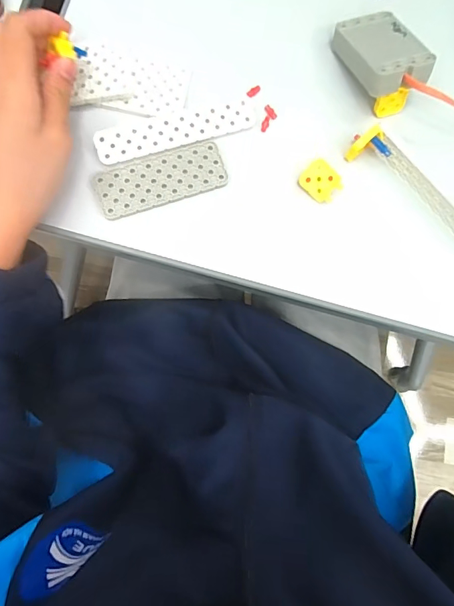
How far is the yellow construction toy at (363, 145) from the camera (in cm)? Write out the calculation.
Endpoints: (344, 158), (381, 128)
True size ~ 3.7 cm
Size in pixels = sqrt((381 - 344)**2 + (158 - 128)**2) = 48 px
Focal length ~ 430 px
Depth = focal length * true size / size in pixels = 430 * 3.7 / 48 = 33.1 cm
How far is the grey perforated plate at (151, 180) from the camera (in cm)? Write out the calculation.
Endpoints: (96, 198), (222, 160)
True size ~ 10.2 cm
Size in pixels = sqrt((222 - 96)**2 + (198 - 160)**2) = 132 px
Depth = focal length * true size / size in pixels = 430 * 10.2 / 132 = 33.2 cm
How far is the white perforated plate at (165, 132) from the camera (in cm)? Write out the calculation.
Endpoints: (95, 150), (254, 109)
True size ~ 12.8 cm
Size in pixels = sqrt((254 - 95)**2 + (150 - 109)**2) = 164 px
Depth = focal length * true size / size in pixels = 430 * 12.8 / 164 = 33.6 cm
